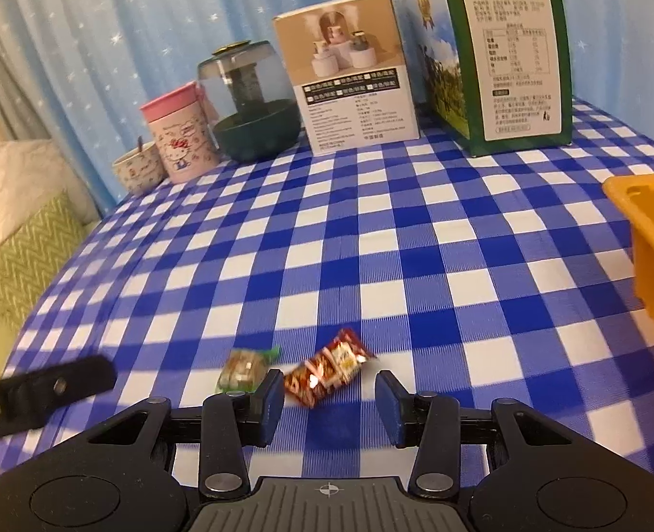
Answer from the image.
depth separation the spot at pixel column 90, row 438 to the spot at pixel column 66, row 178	93.3 cm.
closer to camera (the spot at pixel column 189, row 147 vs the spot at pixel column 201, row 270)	The spot at pixel column 201, row 270.
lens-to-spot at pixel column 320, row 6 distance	32.5 cm.
